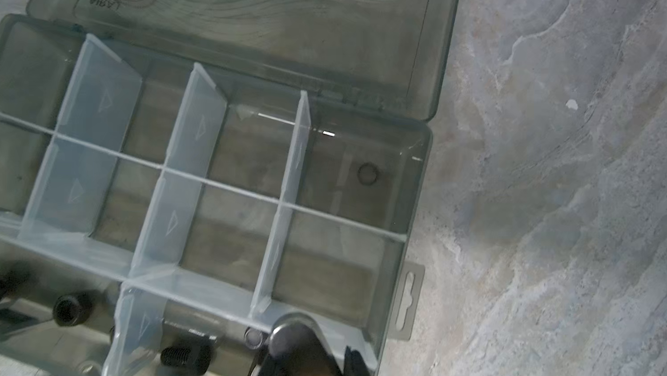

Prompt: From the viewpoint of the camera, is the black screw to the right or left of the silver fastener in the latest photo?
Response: left

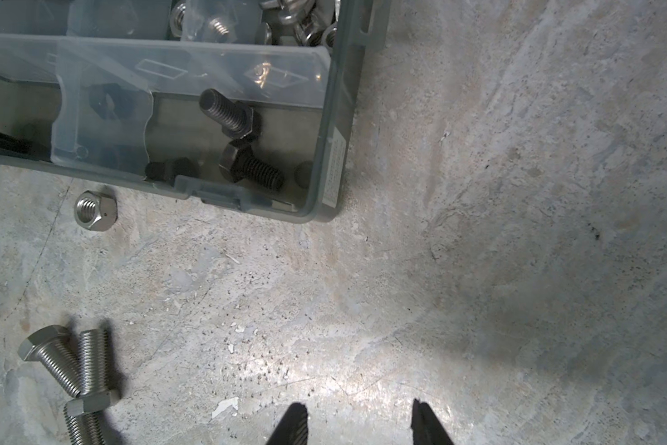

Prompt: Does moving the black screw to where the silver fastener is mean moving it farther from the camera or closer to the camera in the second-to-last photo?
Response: closer

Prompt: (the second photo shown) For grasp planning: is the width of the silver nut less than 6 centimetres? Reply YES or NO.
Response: YES

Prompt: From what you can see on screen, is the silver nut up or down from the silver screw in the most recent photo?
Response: up

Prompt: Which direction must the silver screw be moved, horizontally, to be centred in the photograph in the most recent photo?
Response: right

